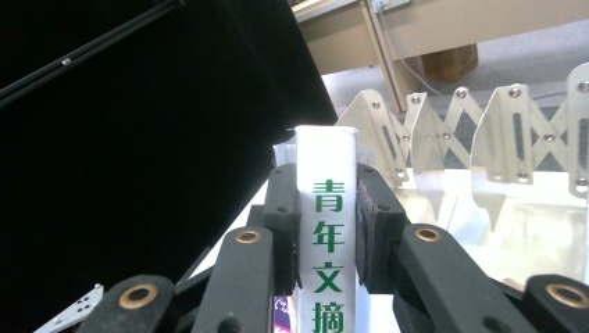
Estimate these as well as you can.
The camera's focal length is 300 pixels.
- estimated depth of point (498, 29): 1238 mm.
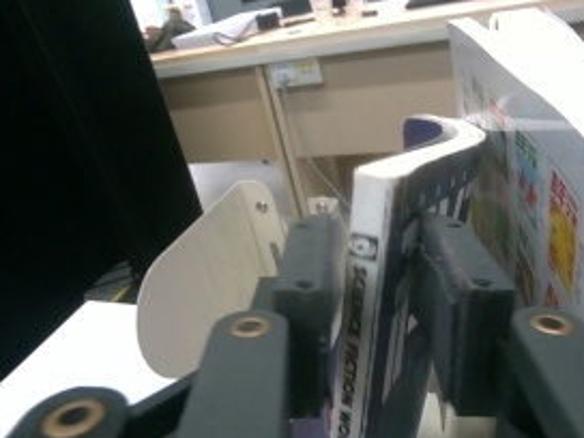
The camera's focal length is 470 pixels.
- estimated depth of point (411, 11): 1425 mm.
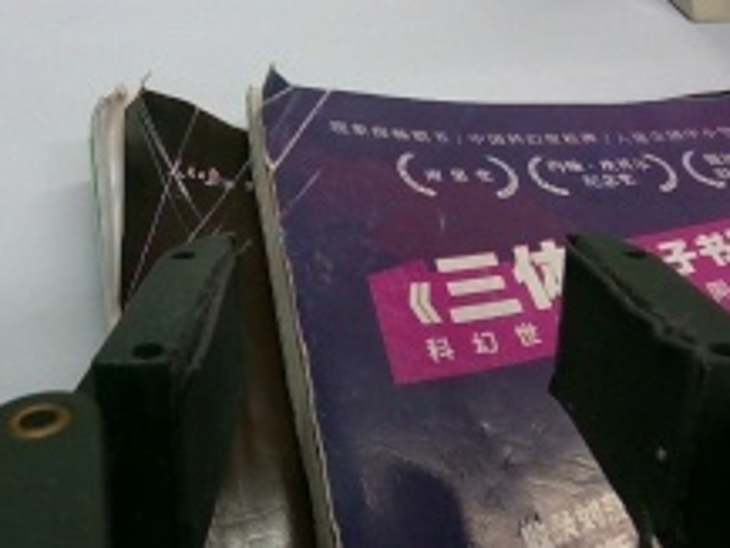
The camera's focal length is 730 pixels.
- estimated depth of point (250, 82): 211 mm.
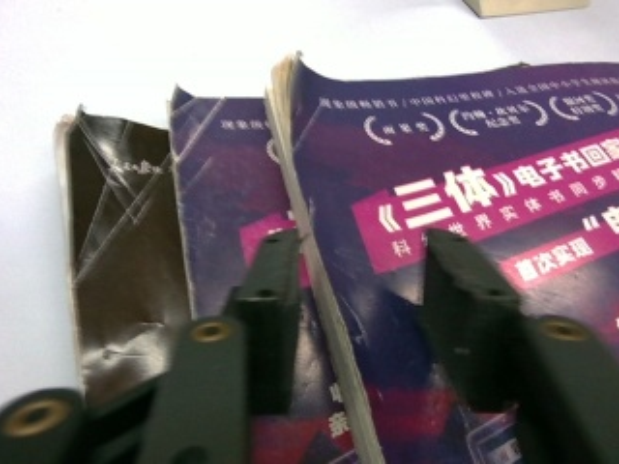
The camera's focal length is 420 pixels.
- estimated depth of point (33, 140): 168 mm.
